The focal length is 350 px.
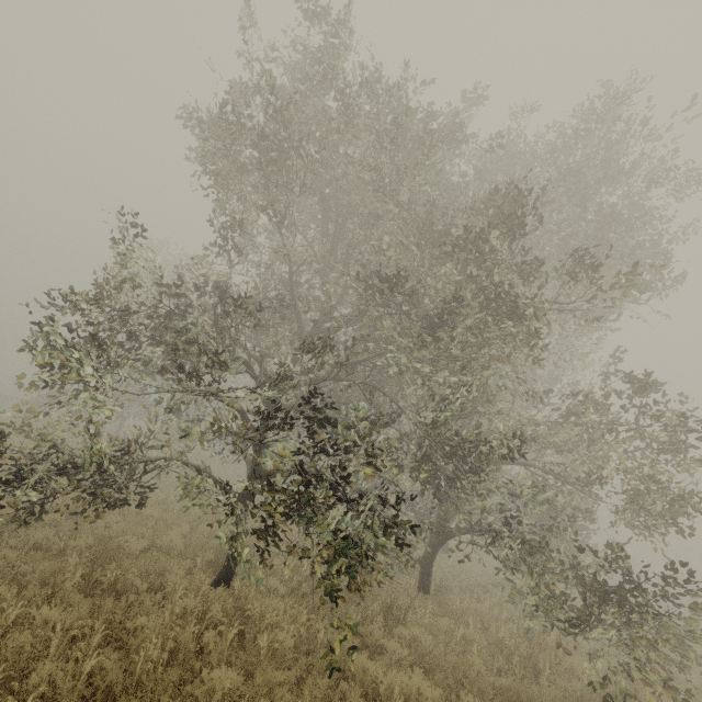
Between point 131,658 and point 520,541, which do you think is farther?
point 520,541

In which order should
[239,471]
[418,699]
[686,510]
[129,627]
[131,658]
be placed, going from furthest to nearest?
1. [239,471]
2. [686,510]
3. [418,699]
4. [129,627]
5. [131,658]

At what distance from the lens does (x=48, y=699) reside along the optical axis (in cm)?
401

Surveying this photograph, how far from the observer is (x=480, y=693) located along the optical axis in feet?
21.5

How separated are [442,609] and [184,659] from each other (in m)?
7.12

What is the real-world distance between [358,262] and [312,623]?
819 centimetres

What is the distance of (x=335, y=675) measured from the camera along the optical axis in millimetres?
5957

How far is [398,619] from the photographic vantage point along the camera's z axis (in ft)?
29.1

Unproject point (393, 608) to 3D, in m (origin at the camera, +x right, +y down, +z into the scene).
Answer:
(1.08, 6.58, 8.98)

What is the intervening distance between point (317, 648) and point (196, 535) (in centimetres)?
565

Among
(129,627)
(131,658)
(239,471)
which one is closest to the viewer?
(131,658)

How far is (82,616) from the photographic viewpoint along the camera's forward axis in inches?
214

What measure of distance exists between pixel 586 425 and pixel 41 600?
11.6 m

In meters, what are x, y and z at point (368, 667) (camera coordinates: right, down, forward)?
(0.30, 5.52, 6.12)

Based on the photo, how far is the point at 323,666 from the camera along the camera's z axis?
5.99 meters

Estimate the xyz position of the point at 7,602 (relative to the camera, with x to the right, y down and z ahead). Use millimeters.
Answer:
(-5335, 3905, 5445)

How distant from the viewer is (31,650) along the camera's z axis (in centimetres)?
466

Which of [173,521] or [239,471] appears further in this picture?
[239,471]

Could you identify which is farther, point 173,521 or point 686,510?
point 173,521

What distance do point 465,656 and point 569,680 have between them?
3478 mm

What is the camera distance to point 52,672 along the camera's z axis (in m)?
4.35

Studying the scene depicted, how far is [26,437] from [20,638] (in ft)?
12.4

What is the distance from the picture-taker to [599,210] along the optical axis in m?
10.3
